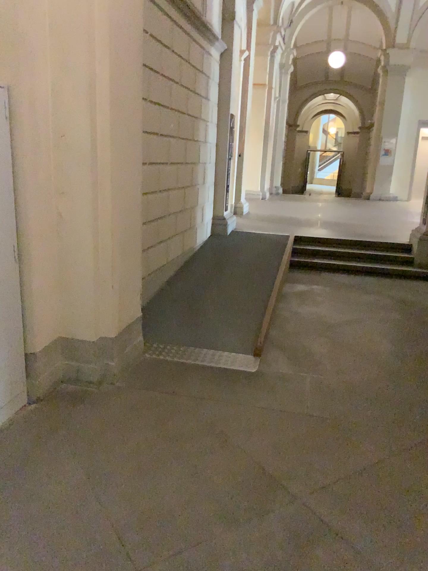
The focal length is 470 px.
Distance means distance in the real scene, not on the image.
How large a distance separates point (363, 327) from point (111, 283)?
2.65 m

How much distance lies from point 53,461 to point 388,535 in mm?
1644

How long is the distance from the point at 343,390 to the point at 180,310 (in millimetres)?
1834

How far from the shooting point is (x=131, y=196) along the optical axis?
3.24 meters

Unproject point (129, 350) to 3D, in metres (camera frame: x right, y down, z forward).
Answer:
(-0.65, 0.55, 3.70)

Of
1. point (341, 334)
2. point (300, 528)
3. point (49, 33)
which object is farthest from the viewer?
point (341, 334)

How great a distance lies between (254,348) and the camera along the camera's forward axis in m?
3.98

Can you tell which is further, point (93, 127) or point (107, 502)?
point (93, 127)

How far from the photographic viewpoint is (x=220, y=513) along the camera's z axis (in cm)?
217

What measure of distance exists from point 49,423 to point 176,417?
0.75 metres

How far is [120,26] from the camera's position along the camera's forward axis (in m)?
2.85

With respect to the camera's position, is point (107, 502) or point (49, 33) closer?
point (107, 502)

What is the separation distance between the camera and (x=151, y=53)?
4.41m

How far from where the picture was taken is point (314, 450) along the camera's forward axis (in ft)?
8.73

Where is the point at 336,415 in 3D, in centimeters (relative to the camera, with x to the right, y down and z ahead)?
(80, 87, 305)

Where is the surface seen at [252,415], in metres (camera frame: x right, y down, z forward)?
(0.25, 0.86, 3.01)

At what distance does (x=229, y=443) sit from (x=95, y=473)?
2.46 ft

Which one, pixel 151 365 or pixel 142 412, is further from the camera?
pixel 151 365

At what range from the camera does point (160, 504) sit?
86.8 inches

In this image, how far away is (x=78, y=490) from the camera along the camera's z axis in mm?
2252

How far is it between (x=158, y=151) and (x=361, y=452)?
3.38 metres

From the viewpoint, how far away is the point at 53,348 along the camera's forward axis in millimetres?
3117

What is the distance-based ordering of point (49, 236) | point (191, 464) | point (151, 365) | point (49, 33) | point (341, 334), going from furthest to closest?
1. point (341, 334)
2. point (151, 365)
3. point (49, 236)
4. point (49, 33)
5. point (191, 464)
